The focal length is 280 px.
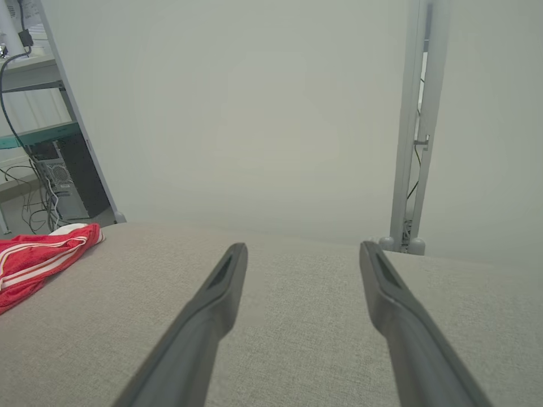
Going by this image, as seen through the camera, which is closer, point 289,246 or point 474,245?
point 289,246

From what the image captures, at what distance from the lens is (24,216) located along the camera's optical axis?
172.9 centimetres

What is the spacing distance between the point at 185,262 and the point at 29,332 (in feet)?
0.677

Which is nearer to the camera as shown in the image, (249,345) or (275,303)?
(249,345)

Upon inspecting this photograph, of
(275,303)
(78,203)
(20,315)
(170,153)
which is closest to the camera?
(275,303)

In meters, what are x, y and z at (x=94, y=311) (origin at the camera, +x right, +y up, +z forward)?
(-0.233, -0.143, 0.378)

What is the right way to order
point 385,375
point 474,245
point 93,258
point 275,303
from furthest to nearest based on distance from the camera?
point 474,245 → point 93,258 → point 275,303 → point 385,375

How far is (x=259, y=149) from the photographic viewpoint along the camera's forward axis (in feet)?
2.497

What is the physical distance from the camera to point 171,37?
73.9cm

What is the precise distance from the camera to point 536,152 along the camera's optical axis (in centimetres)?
50.3

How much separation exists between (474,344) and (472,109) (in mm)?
478

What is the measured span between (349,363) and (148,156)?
86.1 centimetres

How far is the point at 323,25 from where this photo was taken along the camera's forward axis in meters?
0.597

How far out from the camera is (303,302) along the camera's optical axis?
34.0 centimetres

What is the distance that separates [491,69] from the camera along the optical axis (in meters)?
0.496

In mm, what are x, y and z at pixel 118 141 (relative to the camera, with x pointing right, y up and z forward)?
(-478, 194, 941)

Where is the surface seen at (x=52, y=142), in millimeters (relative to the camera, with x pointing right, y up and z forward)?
(-1046, 288, 1444)

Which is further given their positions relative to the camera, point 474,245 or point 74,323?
point 474,245

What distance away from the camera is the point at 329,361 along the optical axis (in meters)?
0.259

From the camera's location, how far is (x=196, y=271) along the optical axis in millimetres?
430

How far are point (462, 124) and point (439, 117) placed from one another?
49 mm

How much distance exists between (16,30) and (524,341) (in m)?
1.666

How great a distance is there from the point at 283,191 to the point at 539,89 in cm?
58.4
